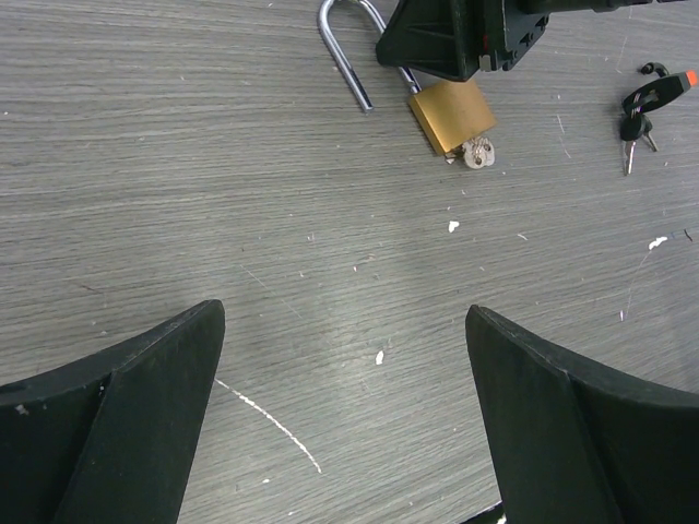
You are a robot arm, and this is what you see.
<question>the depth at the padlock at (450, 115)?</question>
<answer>0.290 metres from the camera.</answer>
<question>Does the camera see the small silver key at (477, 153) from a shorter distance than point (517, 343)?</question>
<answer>no</answer>
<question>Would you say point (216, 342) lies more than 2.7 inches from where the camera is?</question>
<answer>yes</answer>
